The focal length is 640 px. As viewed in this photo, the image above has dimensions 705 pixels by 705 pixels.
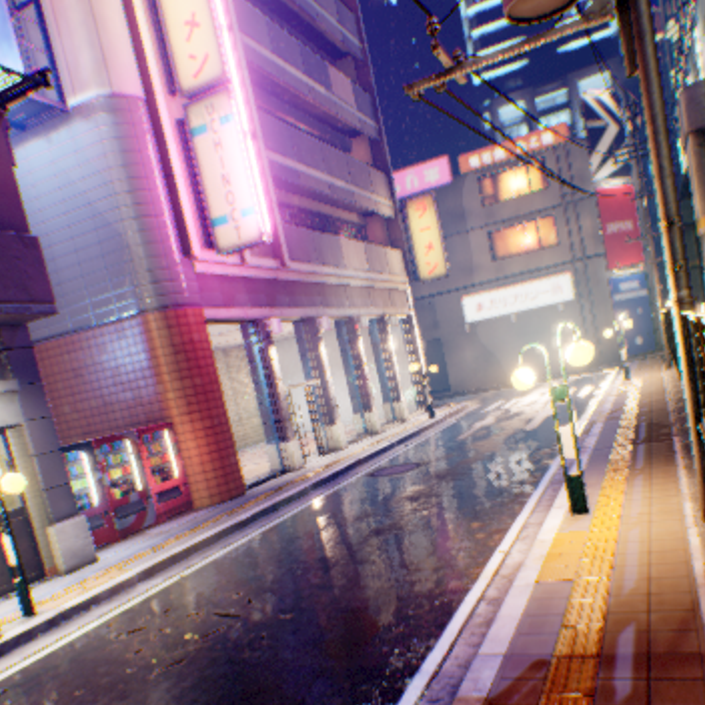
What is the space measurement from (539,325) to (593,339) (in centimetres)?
303

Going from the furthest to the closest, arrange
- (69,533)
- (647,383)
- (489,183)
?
(489,183), (647,383), (69,533)

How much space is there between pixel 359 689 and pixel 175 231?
12.3 m

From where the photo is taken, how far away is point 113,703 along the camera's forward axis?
573cm

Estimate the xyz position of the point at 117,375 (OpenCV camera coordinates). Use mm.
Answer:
(-5343, 654, 15259)

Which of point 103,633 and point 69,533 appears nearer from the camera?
point 103,633

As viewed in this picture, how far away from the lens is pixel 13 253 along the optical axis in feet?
34.1

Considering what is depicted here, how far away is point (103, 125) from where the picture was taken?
48.9 feet

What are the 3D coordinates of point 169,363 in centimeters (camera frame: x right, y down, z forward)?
(-402, 36, 1473)

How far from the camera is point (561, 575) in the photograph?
19.2 feet

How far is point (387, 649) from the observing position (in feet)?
18.3

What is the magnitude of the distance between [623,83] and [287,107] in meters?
45.9

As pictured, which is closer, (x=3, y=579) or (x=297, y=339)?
(x=3, y=579)

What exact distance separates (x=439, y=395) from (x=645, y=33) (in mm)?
31240

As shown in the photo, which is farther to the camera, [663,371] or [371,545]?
[663,371]

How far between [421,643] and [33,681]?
4.35 meters

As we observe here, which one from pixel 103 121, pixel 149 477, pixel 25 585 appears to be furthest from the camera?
pixel 103 121

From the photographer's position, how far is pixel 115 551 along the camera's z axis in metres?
11.8

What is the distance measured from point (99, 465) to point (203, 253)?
5646mm

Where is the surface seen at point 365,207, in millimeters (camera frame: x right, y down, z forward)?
(603, -5262, 25366)

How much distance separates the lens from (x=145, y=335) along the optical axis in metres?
14.8

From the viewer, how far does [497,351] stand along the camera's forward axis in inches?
1447

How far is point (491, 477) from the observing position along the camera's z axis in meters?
12.2
